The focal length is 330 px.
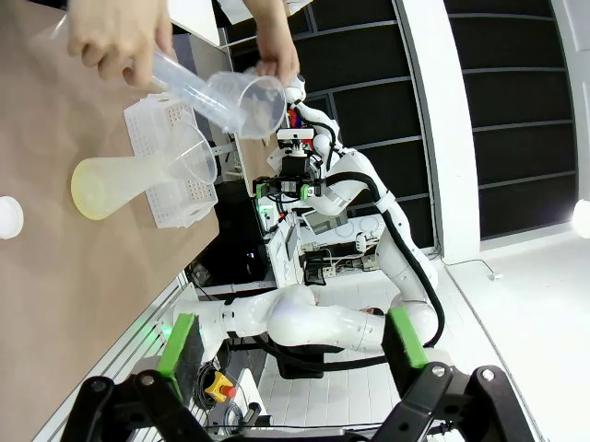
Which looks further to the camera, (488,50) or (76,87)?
(488,50)

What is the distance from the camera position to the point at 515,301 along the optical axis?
10.978 feet

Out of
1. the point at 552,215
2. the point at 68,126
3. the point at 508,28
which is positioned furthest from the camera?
the point at 552,215

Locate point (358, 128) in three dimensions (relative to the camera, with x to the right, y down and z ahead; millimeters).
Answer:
(973, -1494, 4851)

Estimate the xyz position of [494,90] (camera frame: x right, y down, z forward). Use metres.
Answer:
(3.020, -2.052, 4.096)

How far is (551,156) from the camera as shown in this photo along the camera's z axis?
13.860 ft

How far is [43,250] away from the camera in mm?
371

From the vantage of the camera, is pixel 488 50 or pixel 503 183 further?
pixel 503 183

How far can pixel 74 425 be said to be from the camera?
2.80 inches

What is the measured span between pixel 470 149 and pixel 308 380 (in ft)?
12.628

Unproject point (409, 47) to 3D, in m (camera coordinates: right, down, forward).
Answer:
(1.710, -2.654, 4.235)

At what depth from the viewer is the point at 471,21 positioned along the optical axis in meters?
3.821

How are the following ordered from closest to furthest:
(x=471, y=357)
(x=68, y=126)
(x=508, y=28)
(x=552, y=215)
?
(x=68, y=126) → (x=471, y=357) → (x=508, y=28) → (x=552, y=215)

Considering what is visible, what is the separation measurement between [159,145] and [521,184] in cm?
550.8

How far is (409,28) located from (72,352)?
5.132 metres

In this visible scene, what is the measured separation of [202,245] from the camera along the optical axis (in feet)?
2.903

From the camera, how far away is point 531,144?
4239 millimetres

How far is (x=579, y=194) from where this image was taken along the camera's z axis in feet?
13.999

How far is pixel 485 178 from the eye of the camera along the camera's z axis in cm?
452.6

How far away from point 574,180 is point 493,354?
12.629ft

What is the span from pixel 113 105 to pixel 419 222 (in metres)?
5.155

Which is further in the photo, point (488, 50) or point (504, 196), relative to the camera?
point (504, 196)

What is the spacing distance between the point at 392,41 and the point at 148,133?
4.868 meters
